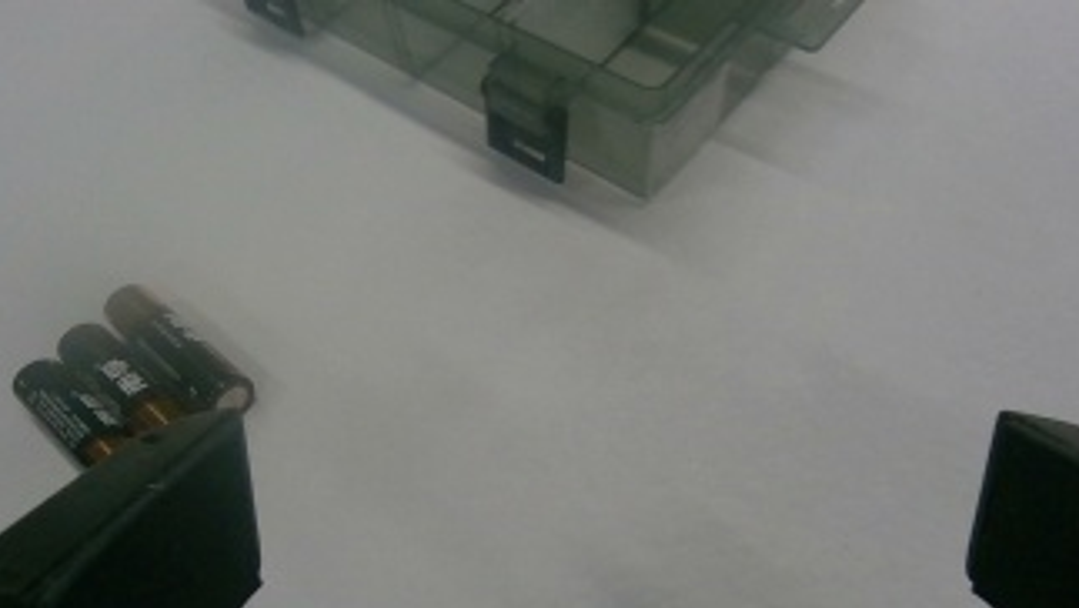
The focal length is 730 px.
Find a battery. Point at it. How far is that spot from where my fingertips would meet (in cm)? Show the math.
Where the fingertips would meet: at (597, 442), depth ≈ 11.2 cm
Battery: at (85, 425), depth ≈ 17.9 cm
Forward = object depth - fingertip depth = 17.9 - 11.2 = 6.7 cm
Right of the fingertips ≈ -12.2 cm
Down from the fingertips ≈ 0.0 cm
Total distance = sqrt(forward^2 + right^2 + down^2) = sqrt(6.7^2 + (-12.2)^2 + 0.0^2) = 13.9 cm
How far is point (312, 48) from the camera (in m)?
0.256
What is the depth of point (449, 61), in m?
0.217
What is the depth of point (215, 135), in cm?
24.1
